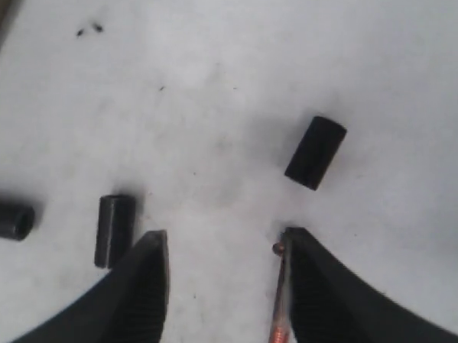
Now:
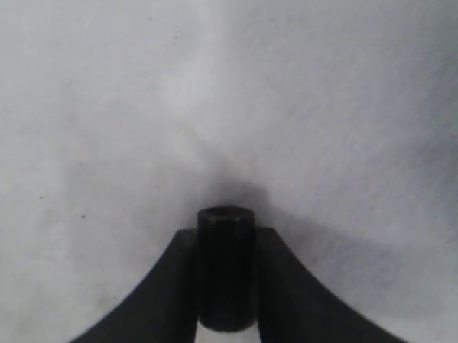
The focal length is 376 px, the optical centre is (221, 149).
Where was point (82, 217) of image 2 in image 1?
[202, 99]
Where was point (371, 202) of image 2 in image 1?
[379, 151]
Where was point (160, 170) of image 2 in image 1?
[261, 88]
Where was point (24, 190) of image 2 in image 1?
[171, 69]
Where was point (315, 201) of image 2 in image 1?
[348, 140]
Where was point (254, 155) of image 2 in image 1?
[322, 100]
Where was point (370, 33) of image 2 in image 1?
[415, 55]
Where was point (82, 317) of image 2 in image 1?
[177, 161]
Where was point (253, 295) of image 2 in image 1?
on the gripper
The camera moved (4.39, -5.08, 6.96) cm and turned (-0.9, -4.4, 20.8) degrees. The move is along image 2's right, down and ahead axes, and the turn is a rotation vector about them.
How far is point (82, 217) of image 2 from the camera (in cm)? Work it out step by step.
Same point in image 1: (202, 99)
Lens distortion: small
Corrected for the turn = (202, 99) rotated by (0.9, 4.4, -20.8) degrees = (213, 98)
Parallax in x = 213 - 82 = 131 px
Pixels from centre = 213 - 221 = -8 px
Depth = (focal length × move right - pixels from centre × move ahead) / parallax = (376 × 4.39 - (-8) × 6.96) / 131 = (1650.64 - (-55.68)) / 131 = 1706.32 / 131 = 13.0 cm
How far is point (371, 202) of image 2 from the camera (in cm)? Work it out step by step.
Same point in image 1: (379, 151)
Lens distortion: small
Corrected for the turn = (379, 151) rotated by (0.9, 4.4, -20.8) degrees = (403, 82)
Parallax in y = 82 - 202 = -120 px
Pixels from centre = 82 - 149 = -67 px
Depth = (focal length × move down - pixels from centre × move ahead) / parallax = (376 × (-5.08) - (-67) × 6.96) / (-120) = (-1910.08 - (-466.32)) / (-120) = -1443.76 / (-120) = 12.0 cm
